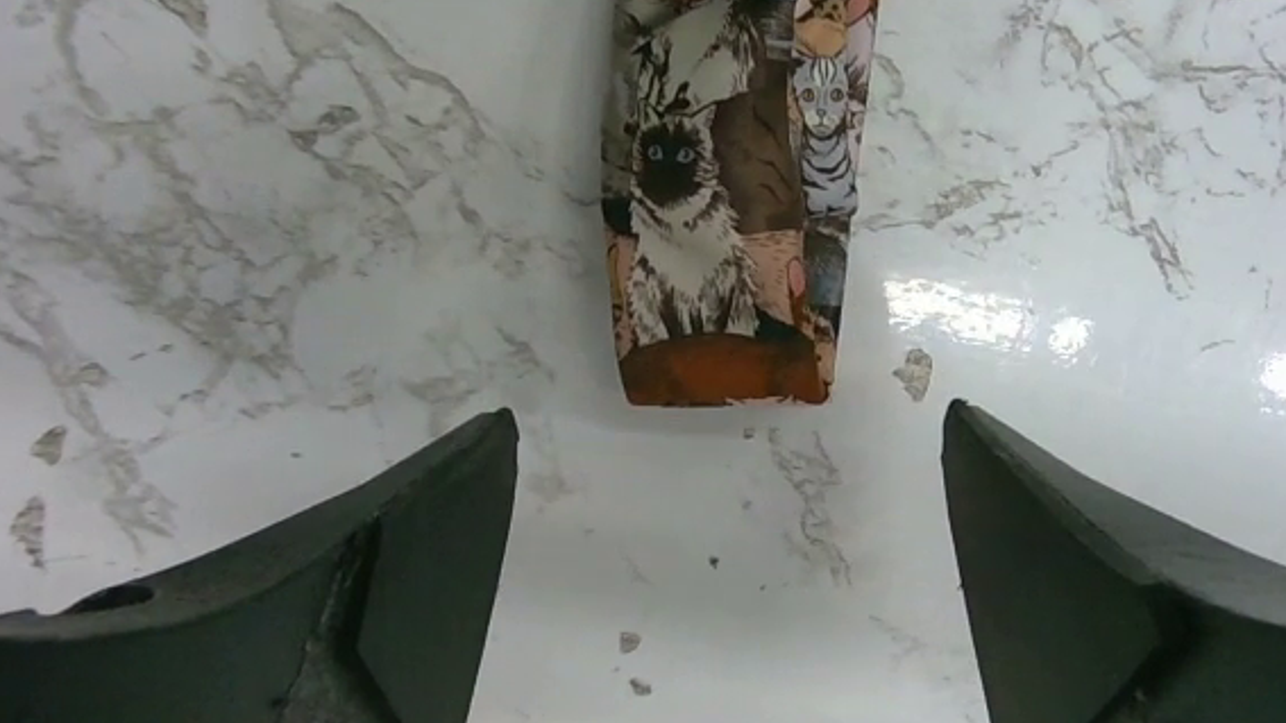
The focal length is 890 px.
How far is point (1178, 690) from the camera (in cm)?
7.1
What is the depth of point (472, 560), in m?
0.12
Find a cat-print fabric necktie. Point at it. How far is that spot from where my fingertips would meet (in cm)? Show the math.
Where the fingertips would meet: at (726, 430), depth ≈ 14.9 cm
Cat-print fabric necktie: at (740, 41), depth ≈ 13.9 cm
Ahead = object depth − fingertip depth = 13.9 − 14.9 = -1.0 cm
Right of the fingertips ≈ 0.2 cm
Down from the fingertips ≈ -6.2 cm
Straight-line distance = √(ahead² + right² + down²) = √((-1.0)² + 0.2² + (-6.2)²) = 6.3 cm
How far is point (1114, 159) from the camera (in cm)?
17.0
